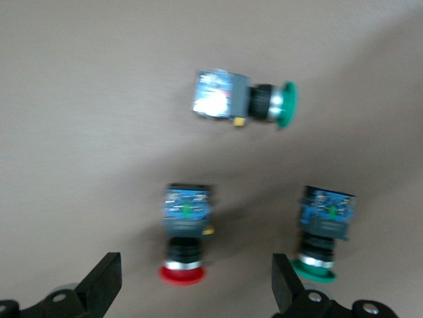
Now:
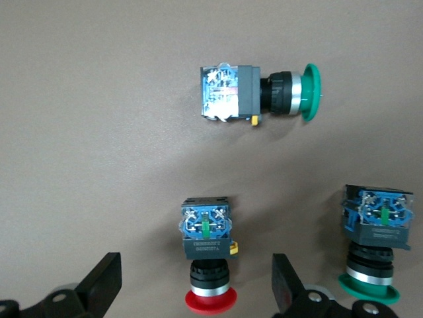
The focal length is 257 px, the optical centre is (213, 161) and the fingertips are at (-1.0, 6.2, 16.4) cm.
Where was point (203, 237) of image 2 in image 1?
[183, 217]
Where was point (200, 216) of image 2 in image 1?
[182, 199]
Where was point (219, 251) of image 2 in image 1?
[197, 231]
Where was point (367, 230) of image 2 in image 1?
[317, 223]
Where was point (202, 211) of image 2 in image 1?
[185, 195]
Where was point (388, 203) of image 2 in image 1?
[336, 202]
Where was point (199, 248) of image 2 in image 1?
[178, 227]
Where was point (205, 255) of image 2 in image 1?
[183, 233]
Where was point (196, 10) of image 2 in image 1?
[198, 18]
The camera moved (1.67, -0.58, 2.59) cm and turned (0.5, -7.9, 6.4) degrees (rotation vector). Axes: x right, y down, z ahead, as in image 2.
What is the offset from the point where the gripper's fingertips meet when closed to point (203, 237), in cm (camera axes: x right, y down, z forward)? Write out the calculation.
Match in image 1: (183, 217)
Lens distortion: small
Without the rotation = (183, 217) rotated by (-0.5, 7.9, -6.4) degrees = (225, 220)
Parallax in x = 225 - 203 = 22 px
Pixels from centre = 225 - 213 = 12 px
Depth = (focal length · move right - pixels from centre · move ahead) / parallax = (257 · 1.67 - 12 · 2.59) / 22 = (429.19 - 31.08) / 22 = 398.11 / 22 = 18.1 cm
Right of the camera = (x - centre x) · depth / focal length = (203 - 213) · 18.1 / 257 = -0.7 cm
Down from the camera = (y - centre y) · depth / focal length = (237 - 161) · 18.1 / 257 = 5.4 cm
From the fingertips = (right, down, depth) - fingertips = (-0.7, 5.4, 18.1) - (-1.0, 6.2, 16.4) = (0.3, -0.8, 1.7) cm
If I closed now, would that point be between the fingertips? no
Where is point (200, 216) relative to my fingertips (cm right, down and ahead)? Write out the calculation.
Match in image 1: (182, 199)
Lens distortion: small
Without the rotation = (182, 199) rotated by (-0.5, 7.9, -6.4) degrees = (222, 202)
Parallax in x = 222 - 200 = 22 px
Pixels from centre = 222 - 213 = 9 px
Depth = (focal length · move right - pixels from centre · move ahead) / parallax = (257 · 1.67 - 9 · 2.59) / 22 = (429.19 - 23.31) / 22 = 405.88 / 22 = 18.4 cm
Right of the camera = (x - centre x) · depth / focal length = (200 - 213) · 18.4 / 257 = -0.9 cm
Down from the camera = (y - centre y) · depth / focal length = (216 - 161) · 18.4 / 257 = 3.9 cm
From the fingertips = (right, down, depth) - fingertips = (-0.9, 3.9, 18.4) - (-1.0, 6.2, 16.4) = (0.1, -2.3, 2.0) cm
If I closed now, would that point be between the fingertips? no
